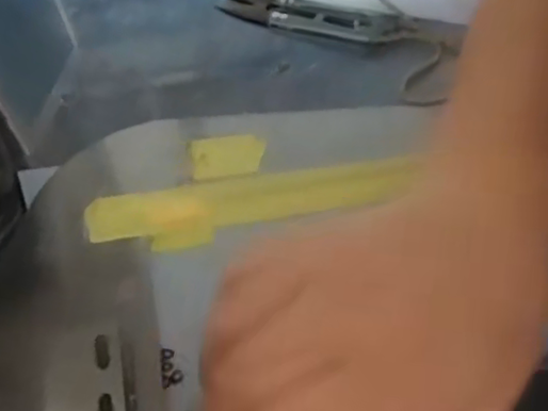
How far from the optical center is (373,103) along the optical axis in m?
0.365

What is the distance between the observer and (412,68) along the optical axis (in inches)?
14.84

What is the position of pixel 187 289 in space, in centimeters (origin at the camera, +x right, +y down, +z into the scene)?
(-4.1, 4.0, 31.7)

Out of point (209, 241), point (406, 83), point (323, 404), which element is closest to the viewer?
point (323, 404)

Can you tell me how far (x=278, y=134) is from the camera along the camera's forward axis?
0.359 metres

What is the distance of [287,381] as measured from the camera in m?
0.199

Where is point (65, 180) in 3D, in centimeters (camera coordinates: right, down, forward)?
(-10.6, -1.3, 34.9)

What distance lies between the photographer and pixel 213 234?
330mm

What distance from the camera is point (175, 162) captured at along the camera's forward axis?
1.148 feet

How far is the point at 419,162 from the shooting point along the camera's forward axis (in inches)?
13.50

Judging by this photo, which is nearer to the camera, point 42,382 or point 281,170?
point 42,382

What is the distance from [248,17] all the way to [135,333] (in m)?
0.203

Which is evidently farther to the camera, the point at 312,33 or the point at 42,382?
the point at 312,33

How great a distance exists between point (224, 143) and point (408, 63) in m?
0.118

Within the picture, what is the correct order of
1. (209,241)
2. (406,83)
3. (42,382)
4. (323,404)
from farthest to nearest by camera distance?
(406,83) → (209,241) → (42,382) → (323,404)

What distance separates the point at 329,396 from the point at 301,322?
2.5 centimetres

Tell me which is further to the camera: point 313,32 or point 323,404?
point 313,32

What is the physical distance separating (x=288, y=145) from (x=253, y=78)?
0.052 metres

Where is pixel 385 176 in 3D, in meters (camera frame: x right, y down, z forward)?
(0.059, -0.015, 0.343)

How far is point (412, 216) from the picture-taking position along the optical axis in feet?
0.774

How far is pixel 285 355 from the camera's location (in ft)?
0.667

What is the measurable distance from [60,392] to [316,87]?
20.5 centimetres

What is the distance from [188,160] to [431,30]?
0.164 metres
